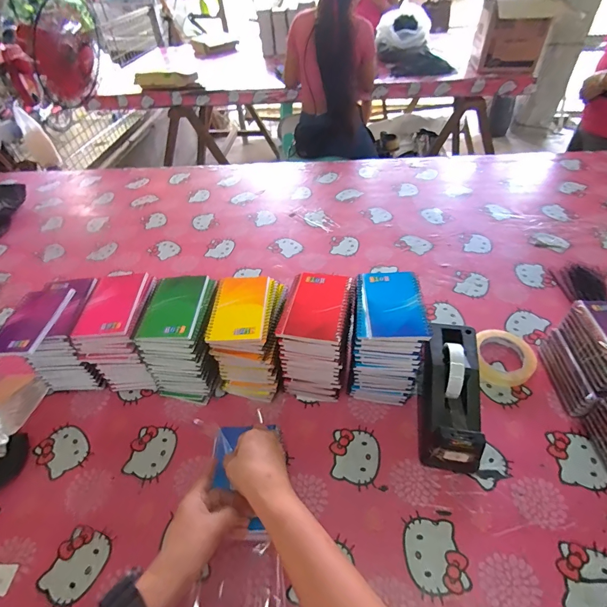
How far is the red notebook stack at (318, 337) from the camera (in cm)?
58.3
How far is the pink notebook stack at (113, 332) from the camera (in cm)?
61.6
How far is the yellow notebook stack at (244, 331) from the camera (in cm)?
59.6
